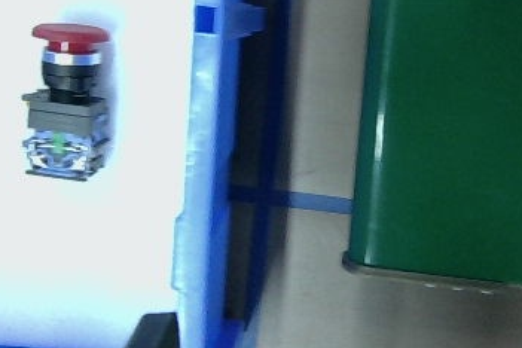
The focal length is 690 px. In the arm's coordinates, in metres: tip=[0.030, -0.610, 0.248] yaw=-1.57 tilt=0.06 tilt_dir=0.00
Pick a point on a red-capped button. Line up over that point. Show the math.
Red-capped button: pixel (66, 37)
Where the gripper would land: (371, 175)
Offset right in the image ≈ -0.150 m
Offset up in the image ≈ 0.071 m
Image right, in the arm's axes = (cos(yaw), sin(yaw)) = (cos(-1.57), sin(-1.57)) = (0.001, -1.000)
Image up, in the arm's axes = (-sin(yaw), cos(yaw)) = (1.000, 0.001)
Move = offset right * image right + offset up * image up = -0.150 * (0.001, -1.000) + 0.071 * (1.000, 0.001) = (0.071, 0.150) m
Goal = tip + move = (0.030, -0.610) + (0.071, 0.150) = (0.101, -0.460) m
Distance to move = sqrt(0.071^2 + 0.150^2) = 0.166 m
Lined up already (within 0.02 m)? 0.166 >= 0.02, so no
